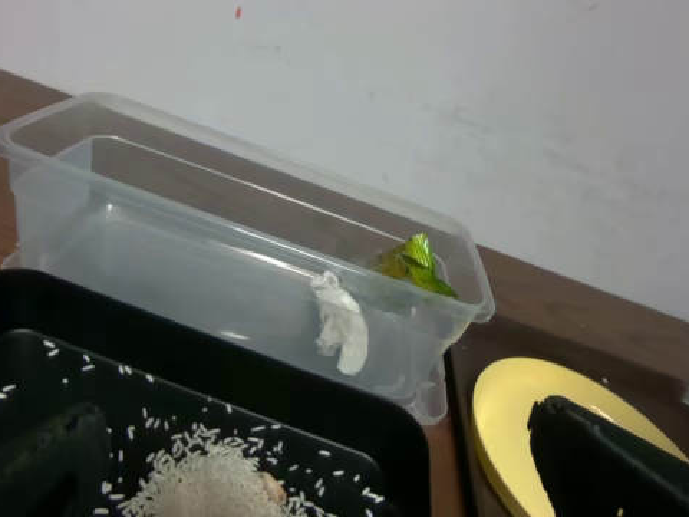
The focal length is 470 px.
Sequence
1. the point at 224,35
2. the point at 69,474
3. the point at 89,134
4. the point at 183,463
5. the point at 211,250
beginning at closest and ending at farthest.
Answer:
the point at 69,474, the point at 183,463, the point at 211,250, the point at 89,134, the point at 224,35

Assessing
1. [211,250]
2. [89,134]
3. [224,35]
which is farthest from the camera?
[224,35]

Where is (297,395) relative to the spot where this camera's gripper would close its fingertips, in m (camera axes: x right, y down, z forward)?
(-0.021, 0.047, 0.180)

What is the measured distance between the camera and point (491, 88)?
21.01 inches

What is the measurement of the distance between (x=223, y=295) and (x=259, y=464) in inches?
4.01

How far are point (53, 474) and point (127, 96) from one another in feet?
1.948

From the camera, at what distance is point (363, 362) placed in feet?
1.030

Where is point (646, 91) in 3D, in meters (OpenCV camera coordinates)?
(0.329, -0.183, 0.525)

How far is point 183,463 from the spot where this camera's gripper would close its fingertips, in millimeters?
179

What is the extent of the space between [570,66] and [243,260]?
1.458 ft

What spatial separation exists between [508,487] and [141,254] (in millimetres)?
268

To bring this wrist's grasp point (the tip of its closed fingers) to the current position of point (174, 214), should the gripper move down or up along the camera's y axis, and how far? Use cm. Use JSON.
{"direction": "up", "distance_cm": 5.9}

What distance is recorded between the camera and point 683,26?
495mm

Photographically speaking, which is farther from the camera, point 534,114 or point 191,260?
point 534,114

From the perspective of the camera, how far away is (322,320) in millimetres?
294

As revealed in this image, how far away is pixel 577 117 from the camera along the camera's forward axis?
0.542 m

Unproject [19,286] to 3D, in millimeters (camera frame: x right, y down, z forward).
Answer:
(-187, 16, 256)

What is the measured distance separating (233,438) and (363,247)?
7.57 inches

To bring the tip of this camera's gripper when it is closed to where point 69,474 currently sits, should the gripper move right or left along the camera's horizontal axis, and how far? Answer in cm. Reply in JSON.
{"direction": "left", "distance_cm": 4.0}

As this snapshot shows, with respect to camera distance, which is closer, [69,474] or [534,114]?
[69,474]

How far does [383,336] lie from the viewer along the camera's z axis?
300 mm

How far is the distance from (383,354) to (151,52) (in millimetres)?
462

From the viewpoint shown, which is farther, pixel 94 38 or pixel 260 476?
pixel 94 38

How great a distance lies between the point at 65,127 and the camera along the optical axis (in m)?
0.310

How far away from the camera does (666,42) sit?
502 millimetres

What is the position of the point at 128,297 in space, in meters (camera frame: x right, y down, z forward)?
(-0.143, 0.026, 0.299)

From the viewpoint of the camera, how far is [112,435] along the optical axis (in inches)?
9.33
